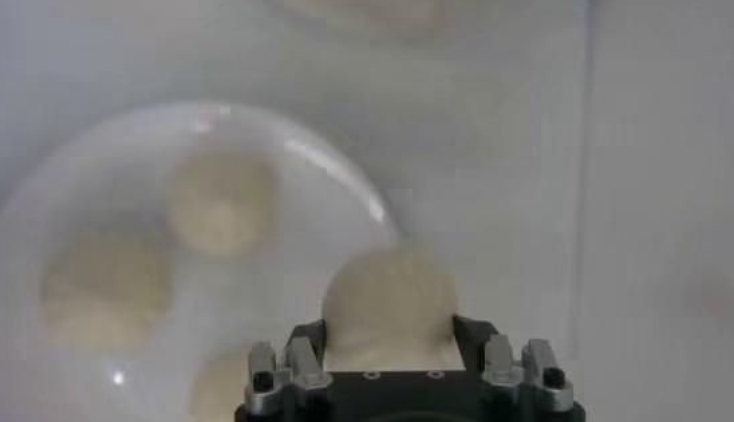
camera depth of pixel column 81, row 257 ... 31 centimeters.
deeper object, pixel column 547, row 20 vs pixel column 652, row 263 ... Pixel column 547, row 20.
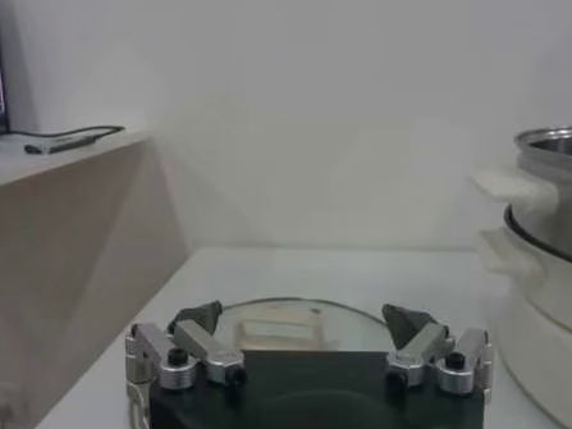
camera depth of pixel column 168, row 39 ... 66 centimeters.
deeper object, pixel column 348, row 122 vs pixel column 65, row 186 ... Pixel column 65, row 186.
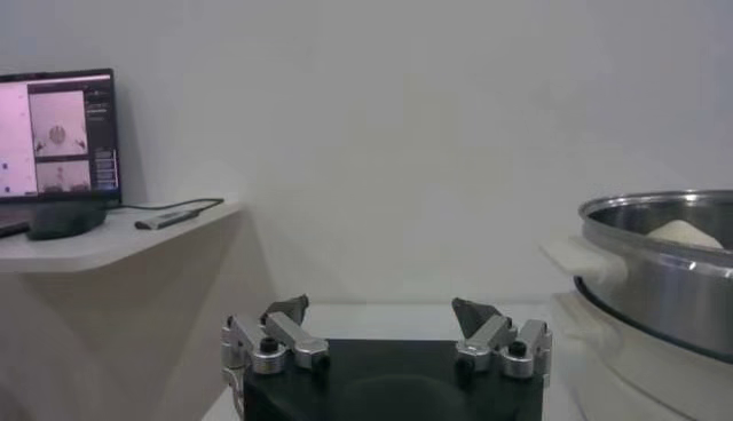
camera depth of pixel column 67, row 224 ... 48 centimeters.
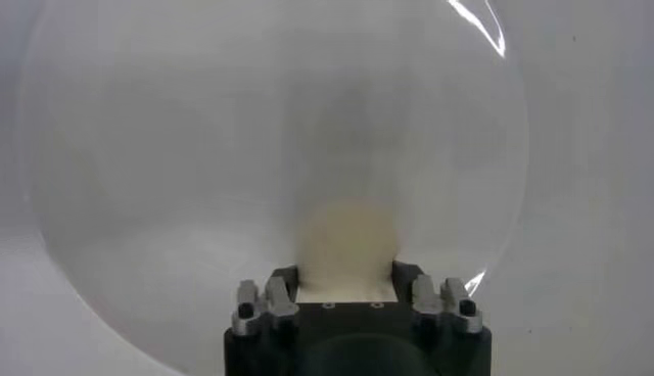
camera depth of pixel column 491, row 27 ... 23 centimeters.
